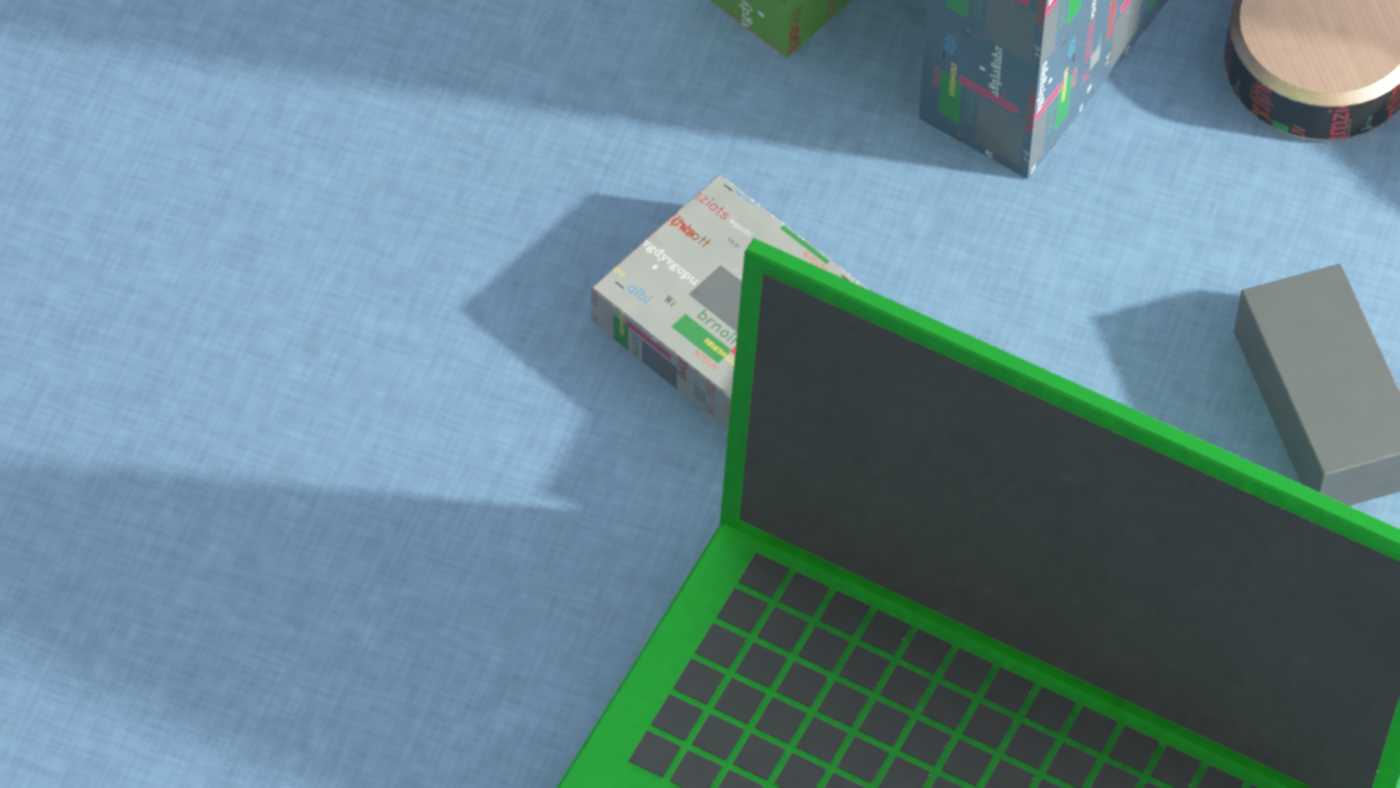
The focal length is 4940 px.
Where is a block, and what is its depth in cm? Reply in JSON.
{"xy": [1324, 383], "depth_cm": 208.3}
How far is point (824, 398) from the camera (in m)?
1.969
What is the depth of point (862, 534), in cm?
202.6
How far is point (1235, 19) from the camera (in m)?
2.183
